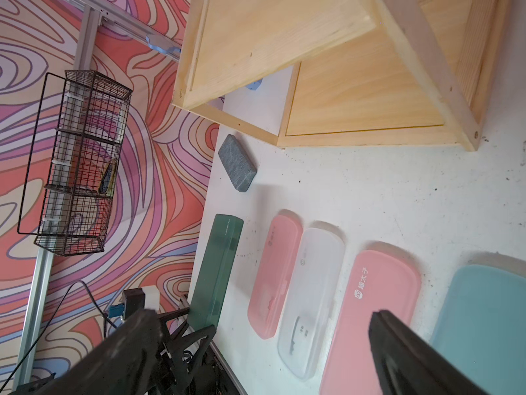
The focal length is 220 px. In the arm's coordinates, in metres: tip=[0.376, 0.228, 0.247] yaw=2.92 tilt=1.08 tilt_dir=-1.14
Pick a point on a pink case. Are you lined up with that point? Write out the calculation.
Pink case: pixel (281, 243)
Going straight down, the gripper lands at: (432, 294)
Gap right in the image ≈ -0.228 m
Gap up in the image ≈ 0.071 m
Image right, in the arm's axes = (cos(yaw), sin(yaw)) = (cos(2.92), sin(2.92)) = (-0.976, 0.220)
Image up, in the arm's axes = (-sin(yaw), cos(yaw)) = (-0.220, -0.976)
Move = gap right × image right + gap up × image up = -0.228 × (-0.976, 0.220) + 0.071 × (-0.220, -0.976) = (0.207, -0.119) m
Target = tip + move = (0.376, 0.228) + (0.207, -0.119) = (0.583, 0.109) m
Distance to move = √(0.207² + (-0.119)²) = 0.239 m
Lined up (within 0.02 m)? 0.239 ≥ 0.02, so no
